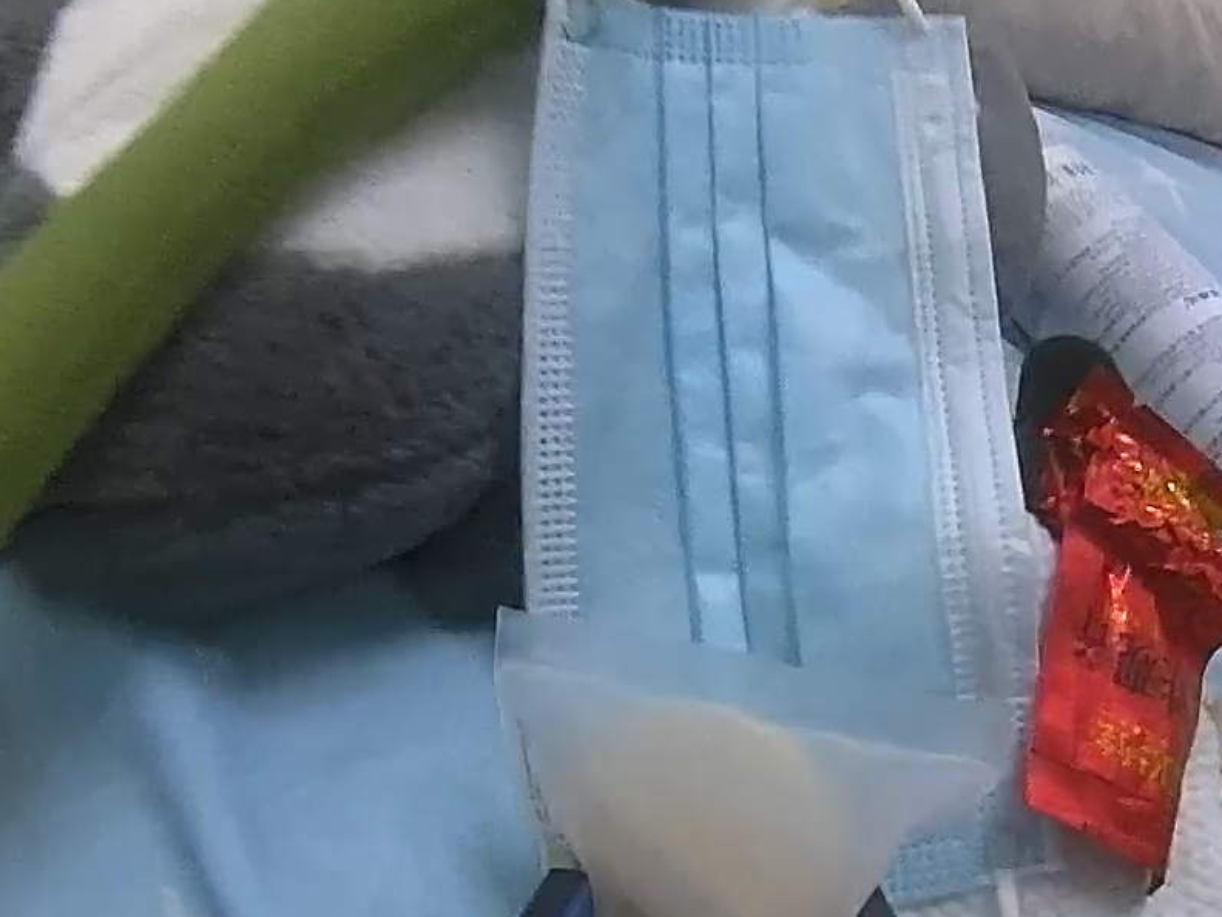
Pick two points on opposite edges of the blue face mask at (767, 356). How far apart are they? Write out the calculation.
Real size ≈ 9.0 cm
Edges: (526, 335), (1005, 378)
Apparent size = √((1005 - 526)² + (378 - 335)²) = 481 px
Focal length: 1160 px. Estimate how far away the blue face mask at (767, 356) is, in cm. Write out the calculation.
Depth = focal length × real size / apparent size = 1160 × 9.0 / 481 = 21.7 cm
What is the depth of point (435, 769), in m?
0.208
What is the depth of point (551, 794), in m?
0.156
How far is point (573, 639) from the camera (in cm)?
17.1
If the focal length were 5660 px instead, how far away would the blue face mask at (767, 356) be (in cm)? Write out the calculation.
Depth = focal length × real size / apparent size = 5660 × 9.0 / 481 = 105.9 cm
